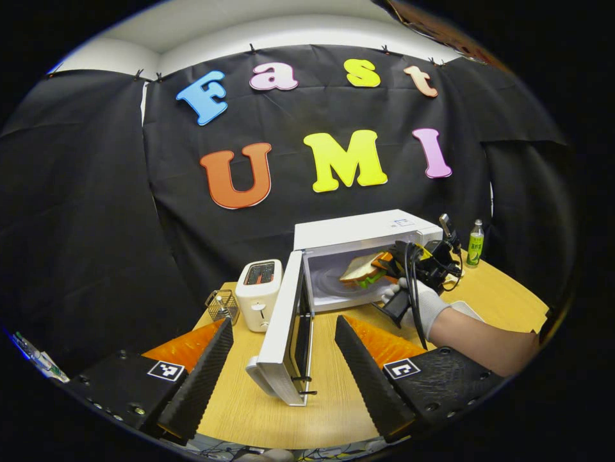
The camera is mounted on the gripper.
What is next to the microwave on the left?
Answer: A white toaster
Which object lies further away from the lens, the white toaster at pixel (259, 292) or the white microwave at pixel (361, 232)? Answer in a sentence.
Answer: The farther one is the white microwave.
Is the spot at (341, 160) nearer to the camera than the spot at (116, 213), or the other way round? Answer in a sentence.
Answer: The spot at (116, 213) is nearer.
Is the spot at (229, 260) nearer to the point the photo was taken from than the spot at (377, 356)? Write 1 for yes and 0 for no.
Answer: 0
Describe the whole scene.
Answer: A wooden table holds an open white microwave, a white toaster, a small wire basket and a green bottle, with black gripper jaws in the foreground. A gloved hand reaches in from the right with a black device near a sandwich at the microwave's opening. Behind the table, colorful letters spelling "Fast UMI" hang on a black curtain.
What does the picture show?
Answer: A fisheye view of a gripper facing a wooden table with an open white microwave, a toaster and a gloved hand holding a gripper device near a sandwich.
